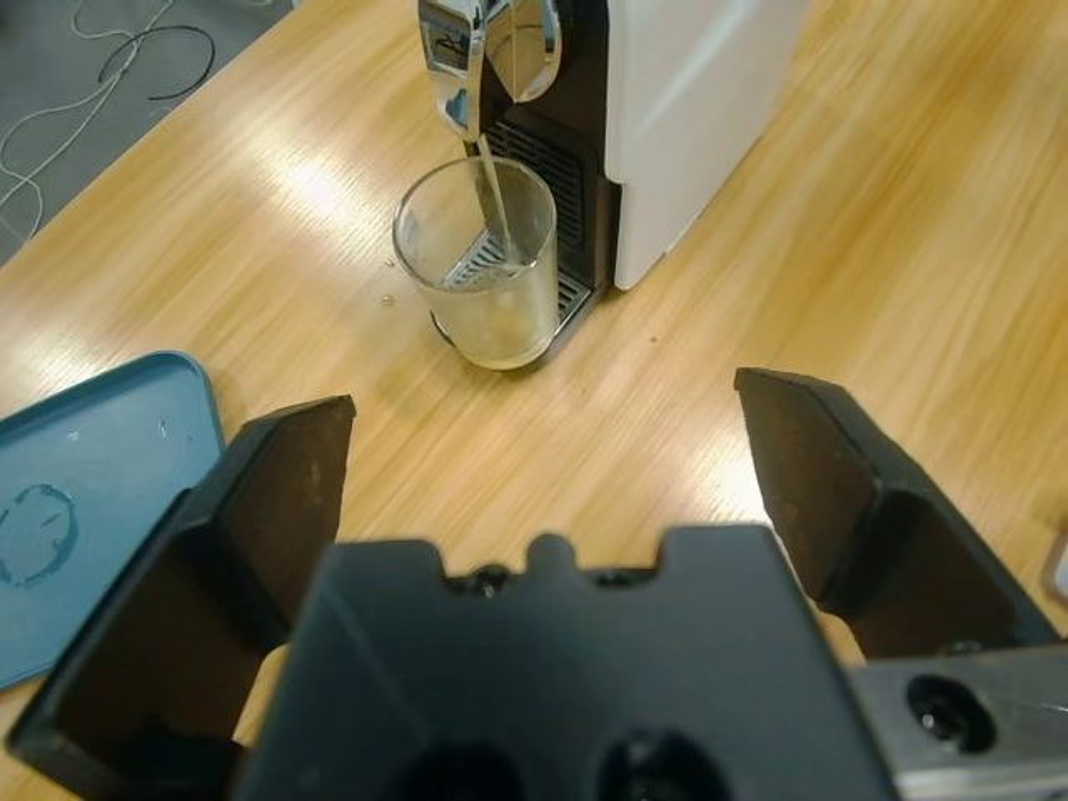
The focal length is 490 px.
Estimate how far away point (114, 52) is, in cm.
163.5
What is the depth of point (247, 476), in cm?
8.0
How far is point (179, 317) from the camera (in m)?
0.34
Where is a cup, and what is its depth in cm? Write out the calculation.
Position in the image: (484, 299)
Edges: (471, 159), (479, 364)
Apparent size = √((479 - 471)² + (364 - 159)²) = 205 px
Real size ≈ 10.5 cm
Distance = focal length × real size / apparent size = 490 × 10.5 / 205 = 25.1 cm
